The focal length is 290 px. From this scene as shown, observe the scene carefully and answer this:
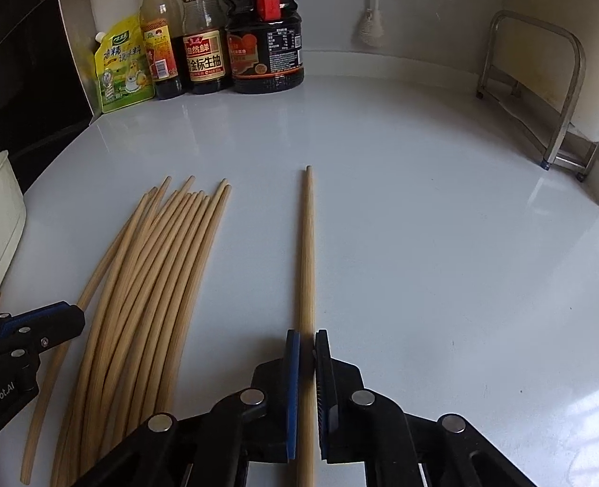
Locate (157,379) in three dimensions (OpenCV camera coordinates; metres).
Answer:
(-0.067, 0.061, 0.113)

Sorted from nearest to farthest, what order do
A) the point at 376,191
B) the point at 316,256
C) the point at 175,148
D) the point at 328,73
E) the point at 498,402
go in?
the point at 498,402 → the point at 316,256 → the point at 376,191 → the point at 175,148 → the point at 328,73

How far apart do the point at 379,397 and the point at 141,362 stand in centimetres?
11.1

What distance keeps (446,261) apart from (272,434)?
0.139 metres

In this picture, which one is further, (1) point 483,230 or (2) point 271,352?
(1) point 483,230

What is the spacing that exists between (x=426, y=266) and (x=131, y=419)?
17.3 cm

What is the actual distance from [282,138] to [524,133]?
0.987ft

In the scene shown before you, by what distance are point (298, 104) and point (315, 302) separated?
0.259 m

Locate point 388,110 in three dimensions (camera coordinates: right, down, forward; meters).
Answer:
(0.101, -0.155, 0.300)

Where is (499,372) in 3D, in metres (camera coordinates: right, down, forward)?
(0.100, 0.061, 0.109)

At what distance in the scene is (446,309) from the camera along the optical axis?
135 mm

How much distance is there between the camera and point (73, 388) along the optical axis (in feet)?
0.360

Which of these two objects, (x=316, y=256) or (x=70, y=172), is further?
(x=70, y=172)

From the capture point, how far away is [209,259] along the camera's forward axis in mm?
165

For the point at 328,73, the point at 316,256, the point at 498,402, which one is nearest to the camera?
the point at 498,402

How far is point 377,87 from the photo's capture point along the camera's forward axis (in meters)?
0.359

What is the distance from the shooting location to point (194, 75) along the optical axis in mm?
356

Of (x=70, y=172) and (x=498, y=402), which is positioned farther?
(x=70, y=172)

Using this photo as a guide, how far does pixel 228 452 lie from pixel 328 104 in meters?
0.339

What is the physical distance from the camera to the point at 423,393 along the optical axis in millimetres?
108

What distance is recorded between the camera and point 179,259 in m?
0.159

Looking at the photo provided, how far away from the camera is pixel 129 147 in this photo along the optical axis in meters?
0.287

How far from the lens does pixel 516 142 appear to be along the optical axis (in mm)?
270
